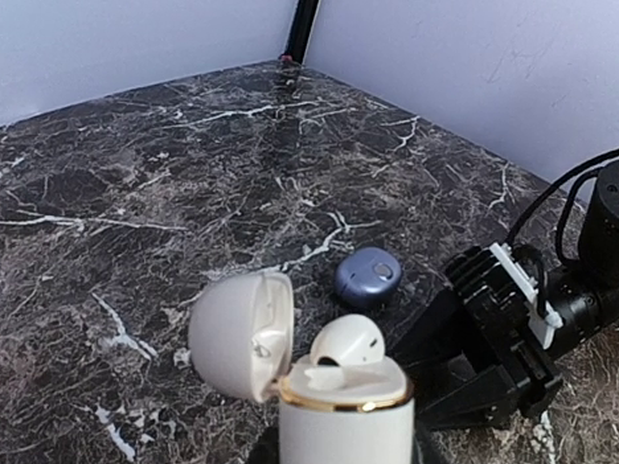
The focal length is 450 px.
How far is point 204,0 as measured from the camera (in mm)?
638

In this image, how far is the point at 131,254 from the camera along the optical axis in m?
0.341

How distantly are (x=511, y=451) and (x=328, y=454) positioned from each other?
0.273 metres

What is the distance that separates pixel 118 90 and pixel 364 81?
0.482 metres

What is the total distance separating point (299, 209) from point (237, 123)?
18.9cm

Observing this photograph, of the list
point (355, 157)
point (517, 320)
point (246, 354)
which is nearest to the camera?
point (246, 354)

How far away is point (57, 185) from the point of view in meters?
0.381

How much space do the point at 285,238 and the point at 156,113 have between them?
0.268m

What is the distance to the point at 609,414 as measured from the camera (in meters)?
0.302

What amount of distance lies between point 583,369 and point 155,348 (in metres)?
0.351

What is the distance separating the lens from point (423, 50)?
77.0cm

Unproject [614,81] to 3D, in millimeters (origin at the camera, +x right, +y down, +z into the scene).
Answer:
(497, -240, 594)

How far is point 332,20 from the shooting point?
84.8cm

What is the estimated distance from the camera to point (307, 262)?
0.385 metres

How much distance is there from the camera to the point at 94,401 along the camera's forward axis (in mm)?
237

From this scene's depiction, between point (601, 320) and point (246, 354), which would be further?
point (601, 320)

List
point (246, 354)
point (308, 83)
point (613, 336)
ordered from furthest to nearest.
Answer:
1. point (308, 83)
2. point (613, 336)
3. point (246, 354)

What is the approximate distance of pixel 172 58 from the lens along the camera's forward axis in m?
0.655

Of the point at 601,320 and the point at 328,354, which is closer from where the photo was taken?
the point at 328,354

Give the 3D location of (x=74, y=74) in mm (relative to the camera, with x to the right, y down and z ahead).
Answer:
(-312, -201, 519)

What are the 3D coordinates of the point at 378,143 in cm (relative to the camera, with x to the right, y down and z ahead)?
(9.6, -12.3, 61.8)

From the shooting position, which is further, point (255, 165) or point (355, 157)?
point (355, 157)

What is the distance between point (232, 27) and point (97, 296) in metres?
0.586
